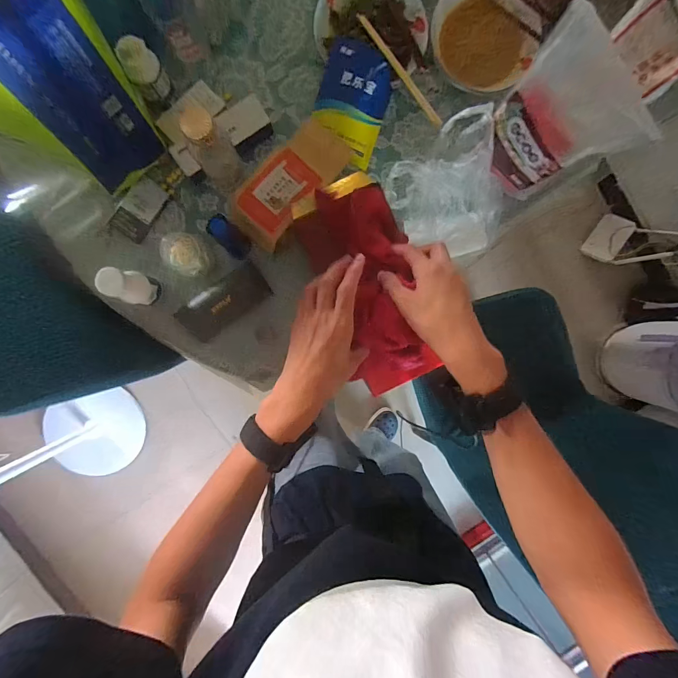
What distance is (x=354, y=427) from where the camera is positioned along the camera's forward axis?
58.46 inches

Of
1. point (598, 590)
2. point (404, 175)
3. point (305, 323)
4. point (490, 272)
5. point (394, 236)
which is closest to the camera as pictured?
point (598, 590)

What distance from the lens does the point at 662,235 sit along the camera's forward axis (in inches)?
48.98

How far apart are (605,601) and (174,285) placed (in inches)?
25.48

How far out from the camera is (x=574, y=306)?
152.2 centimetres

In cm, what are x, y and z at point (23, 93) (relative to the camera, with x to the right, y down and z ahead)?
(-34.3, -26.6, 37.2)

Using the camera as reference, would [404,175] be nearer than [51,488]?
Yes

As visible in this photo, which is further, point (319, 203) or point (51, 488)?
point (51, 488)

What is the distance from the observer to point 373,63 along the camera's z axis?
52.6cm

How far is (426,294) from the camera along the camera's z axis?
1.175ft

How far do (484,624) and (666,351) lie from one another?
1.272 meters

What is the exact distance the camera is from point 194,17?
20.85 inches

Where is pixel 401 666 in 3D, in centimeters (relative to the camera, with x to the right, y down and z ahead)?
(3.9, 20.4, 21.3)

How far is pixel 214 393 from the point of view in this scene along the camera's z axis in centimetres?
139.0

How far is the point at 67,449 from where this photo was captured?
4.108 feet

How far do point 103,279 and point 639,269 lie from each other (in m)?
1.833

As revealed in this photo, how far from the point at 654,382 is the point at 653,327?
19.6 cm

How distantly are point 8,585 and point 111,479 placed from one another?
46.2cm

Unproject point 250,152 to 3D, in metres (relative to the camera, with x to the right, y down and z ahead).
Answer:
(-0.149, -0.313, 0.575)

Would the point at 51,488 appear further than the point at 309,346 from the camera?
Yes

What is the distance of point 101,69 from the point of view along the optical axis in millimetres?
407

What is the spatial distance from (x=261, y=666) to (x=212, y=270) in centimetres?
49.8

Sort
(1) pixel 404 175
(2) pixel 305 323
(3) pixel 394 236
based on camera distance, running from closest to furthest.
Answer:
(2) pixel 305 323, (3) pixel 394 236, (1) pixel 404 175
